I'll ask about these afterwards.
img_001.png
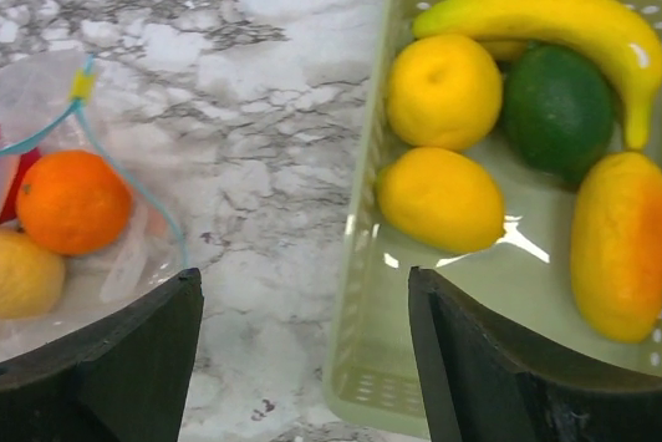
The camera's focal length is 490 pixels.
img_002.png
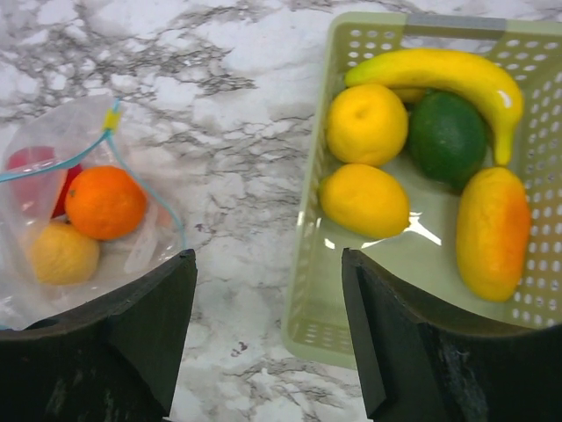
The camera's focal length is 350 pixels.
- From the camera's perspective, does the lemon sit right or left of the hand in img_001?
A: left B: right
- A
